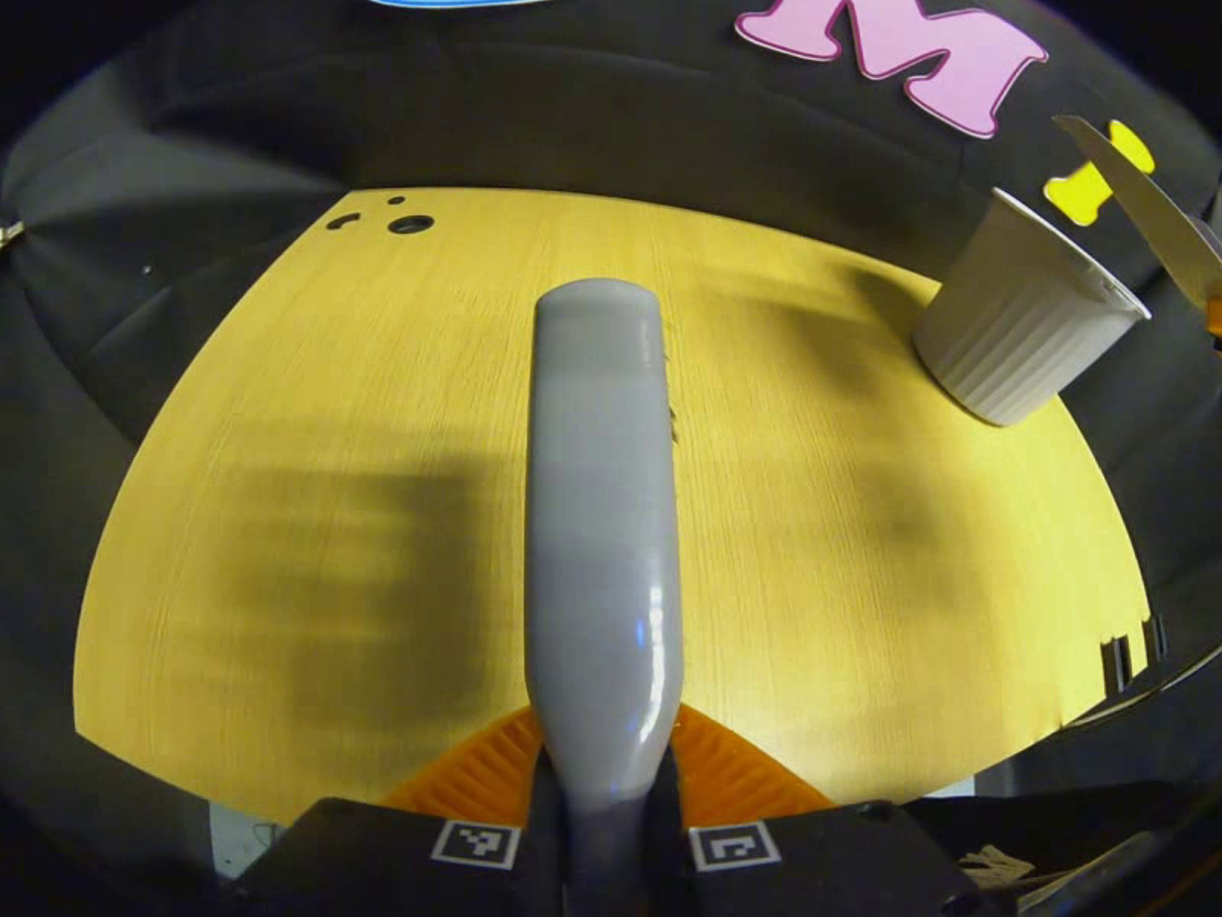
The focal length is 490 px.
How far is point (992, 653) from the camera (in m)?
0.28
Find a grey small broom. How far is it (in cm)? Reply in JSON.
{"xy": [599, 535], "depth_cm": 11.1}
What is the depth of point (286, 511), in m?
0.25
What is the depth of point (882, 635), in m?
0.28
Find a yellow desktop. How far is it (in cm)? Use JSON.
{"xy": [321, 566], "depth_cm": 23.9}
